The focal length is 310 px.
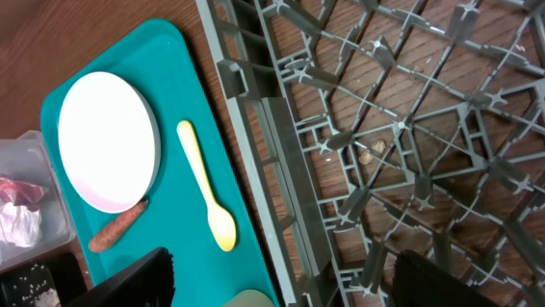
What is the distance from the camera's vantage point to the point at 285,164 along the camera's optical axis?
26.6cm

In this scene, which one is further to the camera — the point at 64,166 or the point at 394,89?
the point at 64,166

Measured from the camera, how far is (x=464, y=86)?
0.249 metres

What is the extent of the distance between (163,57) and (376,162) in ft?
0.907

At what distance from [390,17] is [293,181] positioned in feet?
0.537

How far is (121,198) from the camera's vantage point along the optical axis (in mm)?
430

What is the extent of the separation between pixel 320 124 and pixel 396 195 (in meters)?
0.095

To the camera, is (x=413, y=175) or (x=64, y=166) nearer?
(x=413, y=175)

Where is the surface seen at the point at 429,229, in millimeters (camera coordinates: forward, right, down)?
(264, 136, 66)

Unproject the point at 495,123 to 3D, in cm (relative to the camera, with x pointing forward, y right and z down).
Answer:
(23.8, 17.6, -2.3)

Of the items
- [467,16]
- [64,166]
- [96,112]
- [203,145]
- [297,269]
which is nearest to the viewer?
[467,16]

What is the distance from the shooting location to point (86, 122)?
1.459 ft

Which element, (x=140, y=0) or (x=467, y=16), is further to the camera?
(x=140, y=0)

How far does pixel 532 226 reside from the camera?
0.773 feet

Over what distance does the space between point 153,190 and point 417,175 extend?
1.046 ft

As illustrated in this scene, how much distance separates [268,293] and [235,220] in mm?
90

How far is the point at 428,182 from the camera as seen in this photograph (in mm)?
240

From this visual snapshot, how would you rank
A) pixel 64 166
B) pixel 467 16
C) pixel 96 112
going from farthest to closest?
pixel 64 166
pixel 96 112
pixel 467 16

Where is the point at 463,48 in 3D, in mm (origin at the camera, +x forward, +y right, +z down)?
(247, 156, -85)

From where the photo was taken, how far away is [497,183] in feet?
0.794

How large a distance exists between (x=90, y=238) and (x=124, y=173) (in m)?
0.138

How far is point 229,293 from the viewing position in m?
0.381

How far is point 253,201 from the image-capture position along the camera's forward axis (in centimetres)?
35.1
